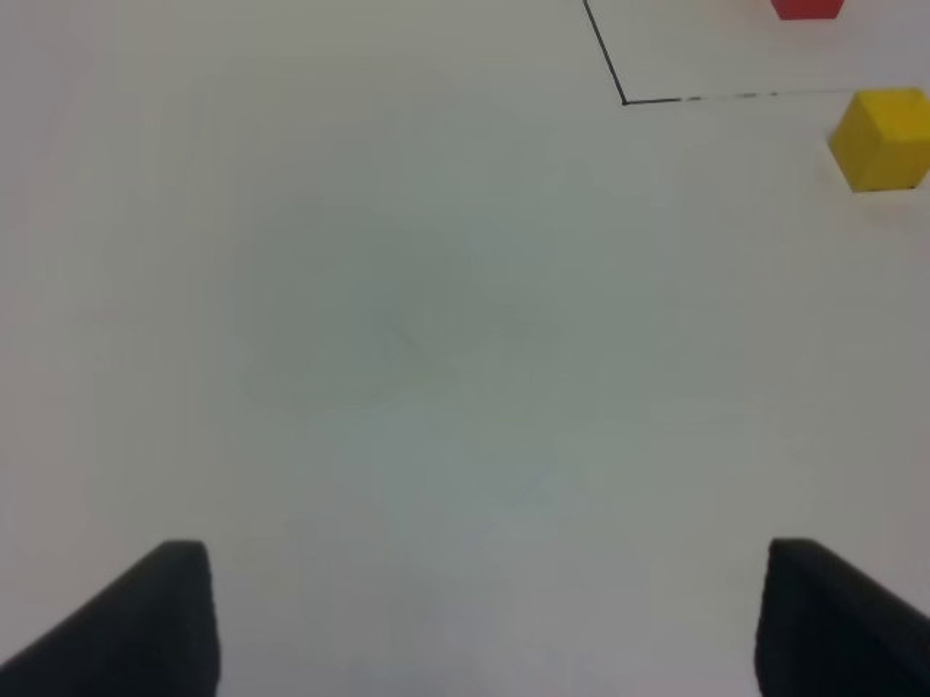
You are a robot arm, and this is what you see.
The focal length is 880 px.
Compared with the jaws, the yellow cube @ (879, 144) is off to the right.
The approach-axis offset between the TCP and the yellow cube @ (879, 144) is 36.8 cm.
